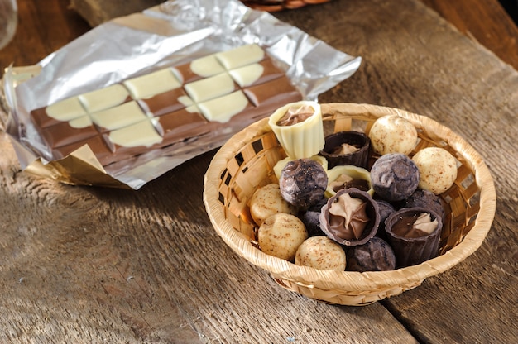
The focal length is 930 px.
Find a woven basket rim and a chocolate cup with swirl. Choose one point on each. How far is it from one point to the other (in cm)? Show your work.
Woven basket rim: at (352, 276), depth ≈ 45.9 cm
Chocolate cup with swirl: at (413, 244), depth ≈ 48.5 cm
Gap in the image plane ≈ 3.7 cm
Depth gap = 48.5 − 45.9 = 2.6 cm
Straight-line distance = √(gap in the image plane² + depth gap²) = √(3.7² + 2.6²) = 4.5 cm
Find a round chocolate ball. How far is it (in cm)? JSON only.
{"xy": [303, 183], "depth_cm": 51.4}
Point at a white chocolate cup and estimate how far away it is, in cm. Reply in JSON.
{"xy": [299, 131], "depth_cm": 53.4}
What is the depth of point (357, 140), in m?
0.559
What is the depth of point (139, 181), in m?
0.598
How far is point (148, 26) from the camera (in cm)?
74.2
